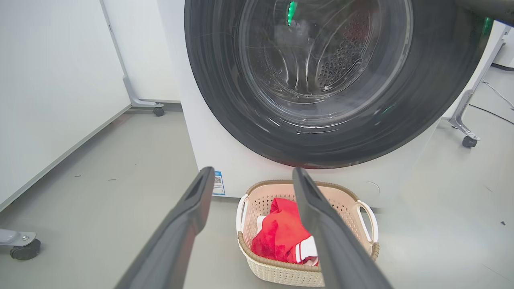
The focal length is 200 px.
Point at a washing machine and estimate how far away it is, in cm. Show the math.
Pixel: (322, 81)
Endpoints: (181, 103), (451, 103)
Size in the image = 451 - 181 = 270 px
Real size ≈ 51.6 cm
Distance = focal length × real size / size in the image = 200 × 51.6 / 270 = 38.2 cm
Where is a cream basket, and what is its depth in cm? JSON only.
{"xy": [274, 271], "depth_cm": 33.6}
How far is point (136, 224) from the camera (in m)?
0.55
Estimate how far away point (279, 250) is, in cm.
37.6
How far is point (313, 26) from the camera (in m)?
0.36
